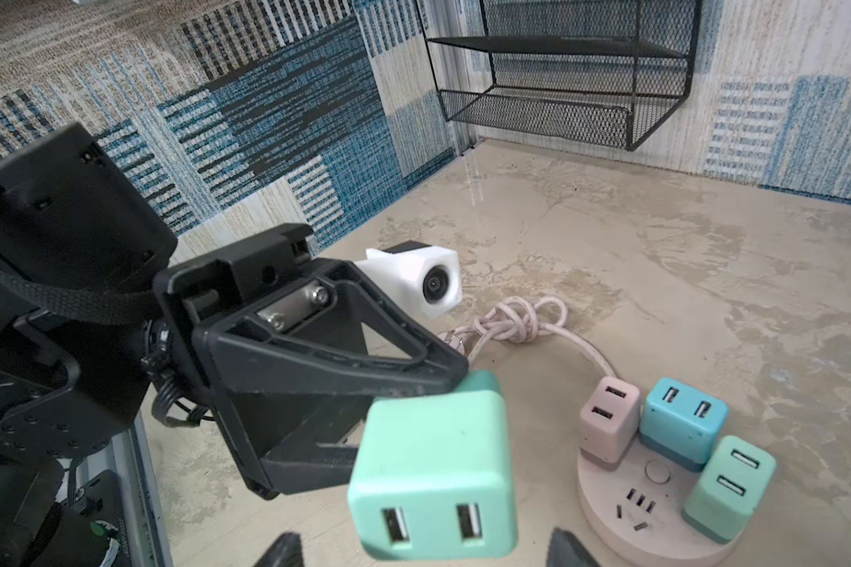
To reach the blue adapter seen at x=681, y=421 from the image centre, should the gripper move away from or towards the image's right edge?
towards
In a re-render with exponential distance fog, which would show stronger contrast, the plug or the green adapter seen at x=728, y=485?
the plug
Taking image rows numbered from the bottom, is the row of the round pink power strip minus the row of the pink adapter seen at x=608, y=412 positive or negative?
negative
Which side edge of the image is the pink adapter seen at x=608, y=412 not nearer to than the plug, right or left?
left
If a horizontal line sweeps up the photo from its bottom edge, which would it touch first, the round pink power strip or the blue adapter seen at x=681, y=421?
the round pink power strip
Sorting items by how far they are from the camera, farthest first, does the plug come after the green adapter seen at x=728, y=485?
yes
